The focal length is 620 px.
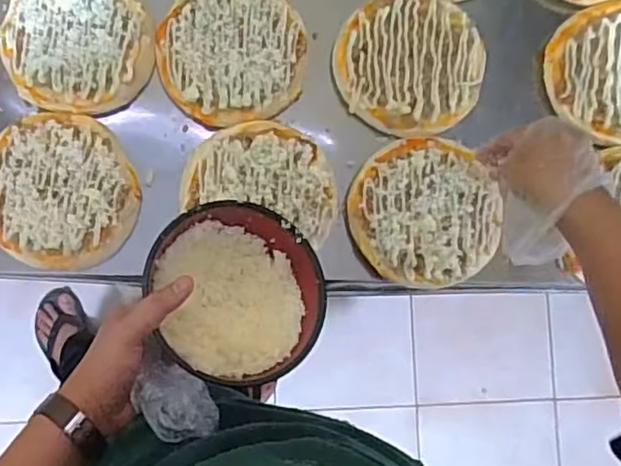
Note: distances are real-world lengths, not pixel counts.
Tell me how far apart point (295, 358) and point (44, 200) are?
0.276 meters

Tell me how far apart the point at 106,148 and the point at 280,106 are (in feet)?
0.578

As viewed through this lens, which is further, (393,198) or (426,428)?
(426,428)

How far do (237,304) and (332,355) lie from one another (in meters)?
0.864

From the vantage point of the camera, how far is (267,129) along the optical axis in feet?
1.991

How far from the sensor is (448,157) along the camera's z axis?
64.0cm

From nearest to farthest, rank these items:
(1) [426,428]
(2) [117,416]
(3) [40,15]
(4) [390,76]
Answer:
(2) [117,416] → (3) [40,15] → (4) [390,76] → (1) [426,428]

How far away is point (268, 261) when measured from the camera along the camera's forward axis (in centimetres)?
53.7

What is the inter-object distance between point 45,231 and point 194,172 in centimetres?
15.1

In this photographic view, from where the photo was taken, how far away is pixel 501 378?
4.674 feet

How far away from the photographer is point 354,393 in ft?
4.510

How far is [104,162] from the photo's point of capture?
56.7cm

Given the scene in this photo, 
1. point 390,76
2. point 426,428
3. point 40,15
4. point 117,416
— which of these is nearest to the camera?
point 117,416

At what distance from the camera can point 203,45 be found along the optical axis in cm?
59.9

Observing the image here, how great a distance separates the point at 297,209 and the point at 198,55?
180 millimetres

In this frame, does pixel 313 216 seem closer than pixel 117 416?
No

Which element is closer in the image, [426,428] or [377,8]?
[377,8]

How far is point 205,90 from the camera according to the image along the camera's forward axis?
1.964 ft

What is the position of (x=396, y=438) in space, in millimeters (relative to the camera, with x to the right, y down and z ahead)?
(179, 445, 1399)

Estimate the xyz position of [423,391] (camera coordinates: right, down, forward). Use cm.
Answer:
(23.7, 34.6, 141.5)

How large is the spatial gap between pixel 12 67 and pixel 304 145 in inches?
11.62

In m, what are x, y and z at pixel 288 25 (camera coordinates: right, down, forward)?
(-0.025, -0.209, 0.625)

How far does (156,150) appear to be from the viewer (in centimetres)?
60.2
